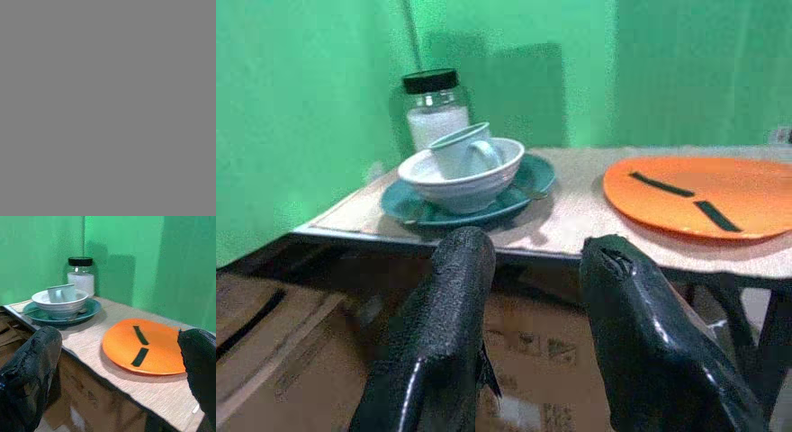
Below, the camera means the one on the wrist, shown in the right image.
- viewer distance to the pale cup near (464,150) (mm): 421
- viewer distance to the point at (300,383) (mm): 567
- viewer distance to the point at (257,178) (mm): 465
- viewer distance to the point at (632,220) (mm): 400
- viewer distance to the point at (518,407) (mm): 757
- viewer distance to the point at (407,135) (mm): 687
